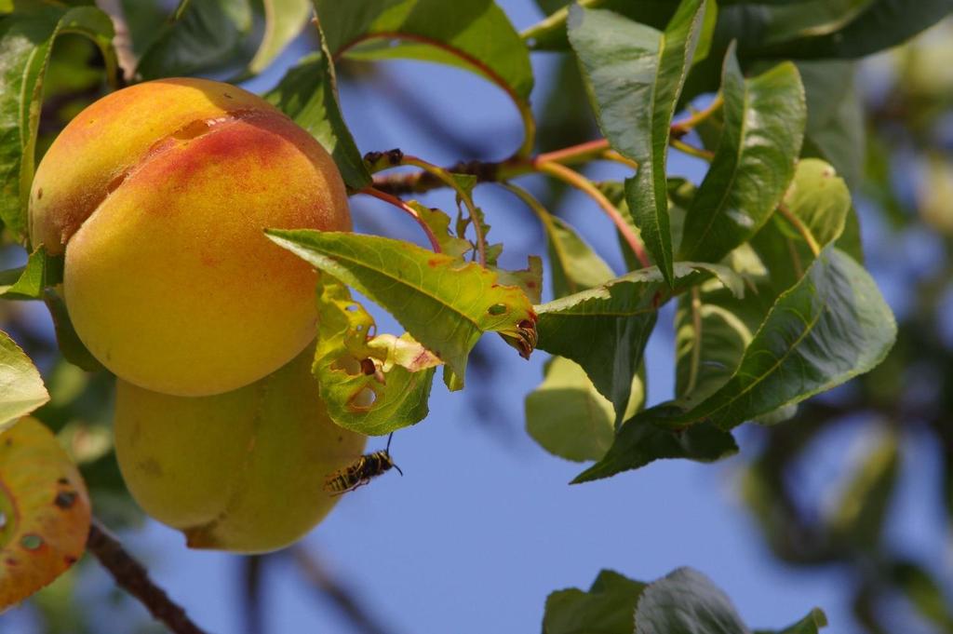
Please estimate the real-world length of the wasp at (360, 471), taking its longest visible dimension. Measure in cm. Answer in a sentence.
The estimated length of the wasp at (360, 471) is 1.5 centimeters.
Tell me how far it is between the twig at (531, 162) and the wasp at (360, 471). Measure in cm. Answer in a sentence.
Taking depth into account, the twig at (531, 162) and the wasp at (360, 471) are 10.2 centimeters apart.
Width across the twig at (531, 162), please. Measure in cm. Answer in a sentence.
A gripper closing on the twig at (531, 162) needs an opening of about 0.4 centimeters.
Set the gripper width for the peach at (187, 234): how wide is it, in cm? Answer in a sentence.
The physical width of the peach at (187, 234) comes out to 6.1 centimeters.
camera to the green leaf at (781, 358) distance pls
Measure in cm. Answer in a sentence.
The green leaf at (781, 358) is at a depth of 37.5 centimeters.
